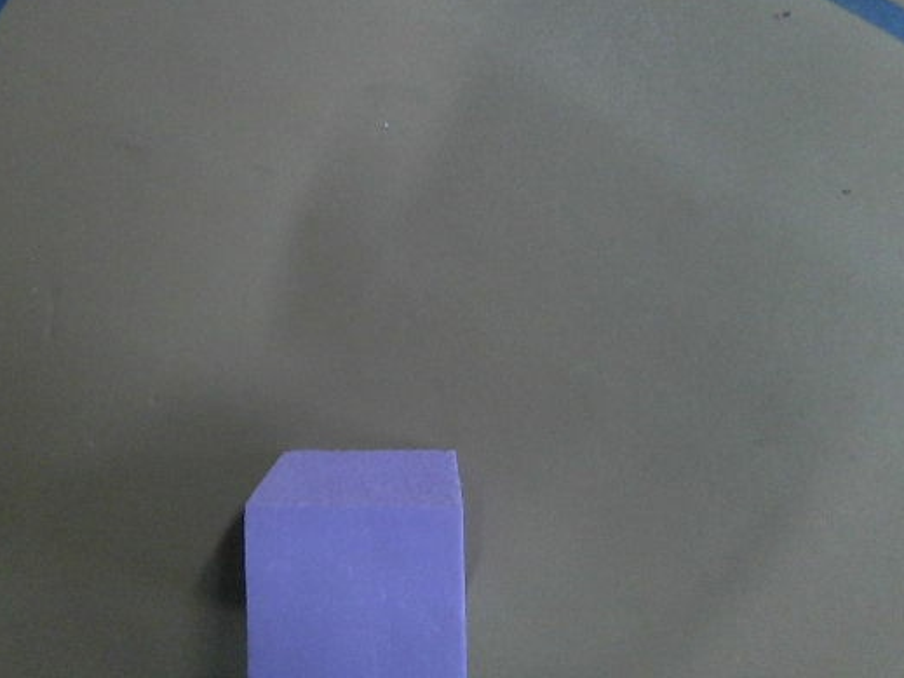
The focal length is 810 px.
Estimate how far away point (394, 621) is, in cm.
21.2
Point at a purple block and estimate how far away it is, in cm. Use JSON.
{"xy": [354, 530], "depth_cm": 21.3}
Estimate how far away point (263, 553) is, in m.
0.21
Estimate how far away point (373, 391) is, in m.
0.28
